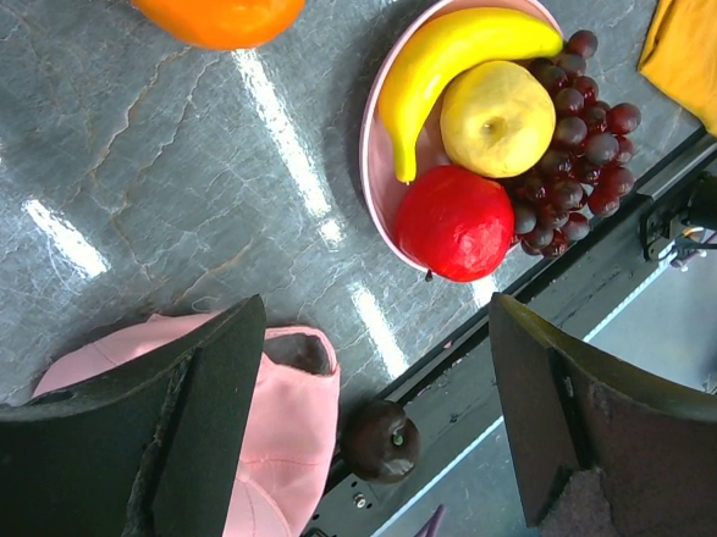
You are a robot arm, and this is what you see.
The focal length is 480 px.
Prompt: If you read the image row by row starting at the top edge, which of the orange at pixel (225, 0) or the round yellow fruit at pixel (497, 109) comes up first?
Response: the orange

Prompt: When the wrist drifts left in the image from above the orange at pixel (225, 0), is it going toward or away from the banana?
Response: away from

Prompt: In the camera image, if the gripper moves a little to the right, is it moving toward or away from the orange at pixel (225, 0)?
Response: away from

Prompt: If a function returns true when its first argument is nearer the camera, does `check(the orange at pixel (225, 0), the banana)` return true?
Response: yes

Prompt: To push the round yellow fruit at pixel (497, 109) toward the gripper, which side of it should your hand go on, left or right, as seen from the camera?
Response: right

